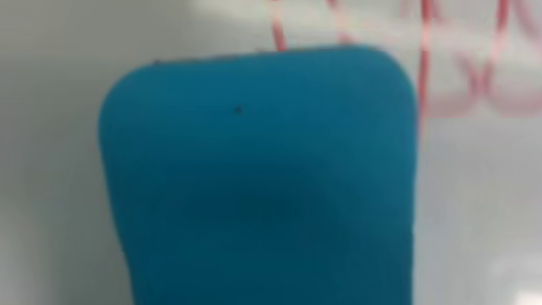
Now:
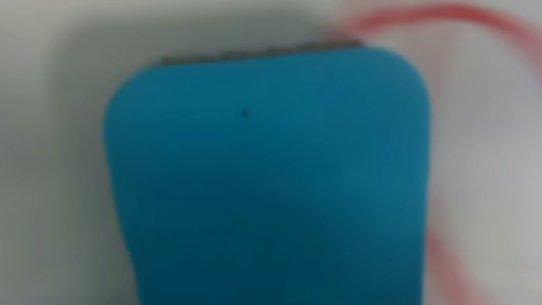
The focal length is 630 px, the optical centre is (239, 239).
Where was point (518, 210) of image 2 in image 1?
[536, 8]
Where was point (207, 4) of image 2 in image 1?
out of view
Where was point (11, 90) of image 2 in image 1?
out of view
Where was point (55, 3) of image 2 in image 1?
out of view
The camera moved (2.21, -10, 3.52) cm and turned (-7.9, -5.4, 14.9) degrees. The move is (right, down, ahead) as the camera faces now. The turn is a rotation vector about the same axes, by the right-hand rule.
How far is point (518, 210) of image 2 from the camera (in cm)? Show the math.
Same point in image 1: (536, 8)
Lens distortion: small
Without the rotation = (536, 8) rotated by (7.9, 5.4, -14.9) degrees = (545, -198)
Disparity in y = -198 − 210 = -408 px
Pixels from centre = -198 − 239 = -437 px
Depth = (focal length × move down − pixels from centre × move ahead) ÷ disparity = (630 × (-10) − (-437) × 3.52) ÷ (-408) = (-6300 − (-1538.24)) ÷ (-408) = -4761.76 ÷ (-408) = 11.7 cm
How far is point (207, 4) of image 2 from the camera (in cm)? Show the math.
Same point in image 1: out of view, so can't triangulate
Estimated depth ≈ 10.3 cm
